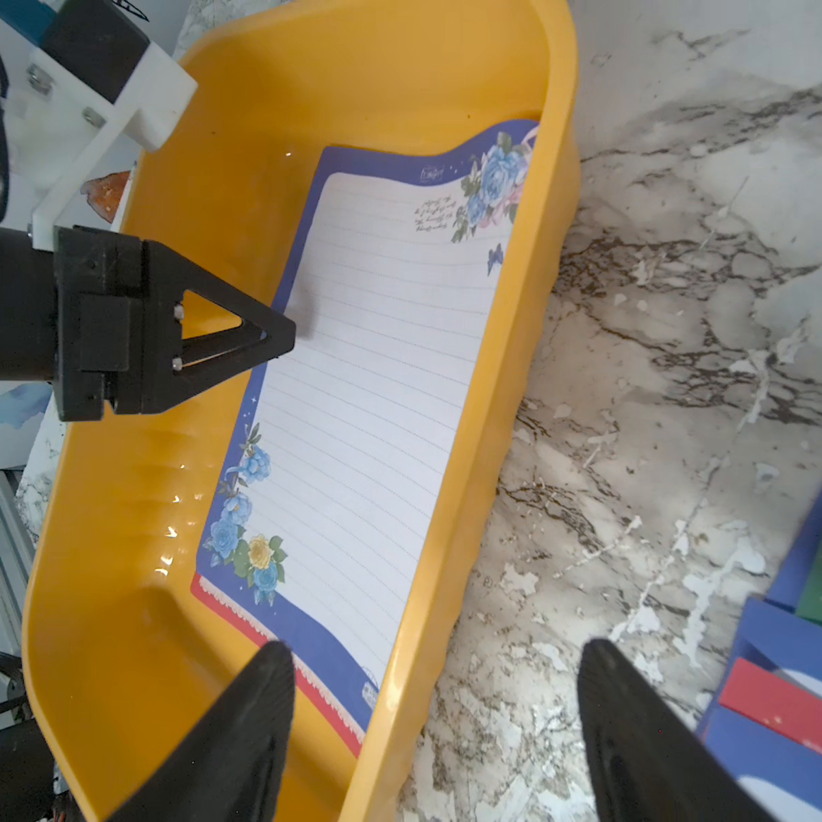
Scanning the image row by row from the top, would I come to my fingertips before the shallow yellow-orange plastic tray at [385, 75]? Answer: no
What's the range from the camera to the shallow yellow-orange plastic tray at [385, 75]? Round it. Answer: 21 centimeters
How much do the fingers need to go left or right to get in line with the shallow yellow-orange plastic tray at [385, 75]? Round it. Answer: 2 centimeters to the left
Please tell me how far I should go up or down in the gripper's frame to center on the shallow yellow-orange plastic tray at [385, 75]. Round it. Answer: 12 centimeters up
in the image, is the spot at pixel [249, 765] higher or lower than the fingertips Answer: lower
